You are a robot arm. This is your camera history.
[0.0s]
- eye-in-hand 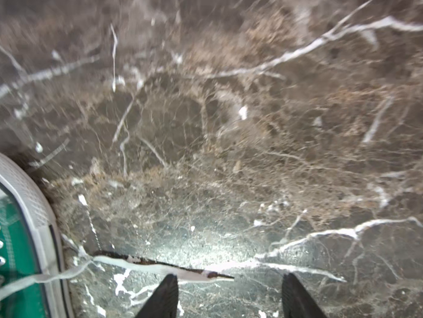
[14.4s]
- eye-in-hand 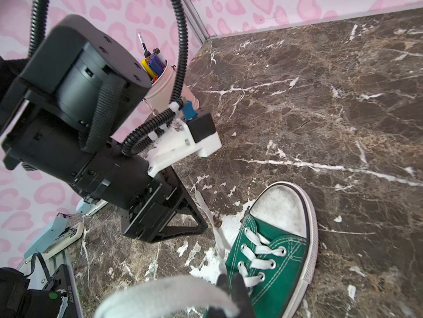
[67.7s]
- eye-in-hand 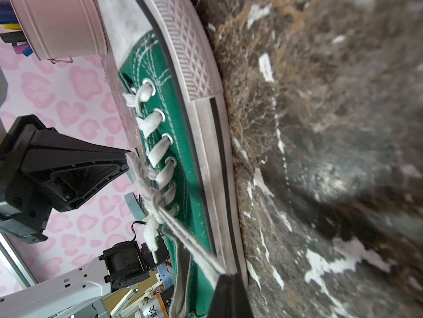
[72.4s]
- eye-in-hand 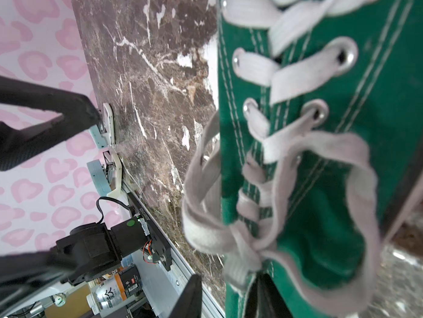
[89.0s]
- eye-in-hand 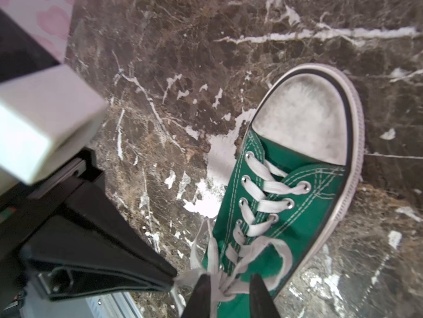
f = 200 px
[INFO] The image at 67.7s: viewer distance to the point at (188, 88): 11 cm.
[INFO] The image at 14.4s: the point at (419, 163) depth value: 20 cm.
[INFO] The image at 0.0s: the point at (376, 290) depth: 18 cm.
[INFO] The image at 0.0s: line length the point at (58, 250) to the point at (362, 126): 33 cm.
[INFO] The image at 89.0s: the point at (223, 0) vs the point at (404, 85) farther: The point at (223, 0).
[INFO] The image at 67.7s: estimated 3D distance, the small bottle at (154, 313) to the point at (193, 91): 94 cm.
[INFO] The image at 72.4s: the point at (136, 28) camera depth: 24 cm.
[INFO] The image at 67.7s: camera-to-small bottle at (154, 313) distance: 80 cm.
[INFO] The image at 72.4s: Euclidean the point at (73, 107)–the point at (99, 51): 34 cm.
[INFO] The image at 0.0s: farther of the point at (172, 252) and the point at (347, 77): The point at (172, 252).
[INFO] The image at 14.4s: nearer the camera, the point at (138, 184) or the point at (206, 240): The point at (138, 184).
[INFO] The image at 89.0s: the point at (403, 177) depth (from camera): 13 cm.
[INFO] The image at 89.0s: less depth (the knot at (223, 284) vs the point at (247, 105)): The knot at (223, 284).
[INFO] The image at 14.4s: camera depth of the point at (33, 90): 16 cm.
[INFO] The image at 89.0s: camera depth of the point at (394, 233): 13 cm.
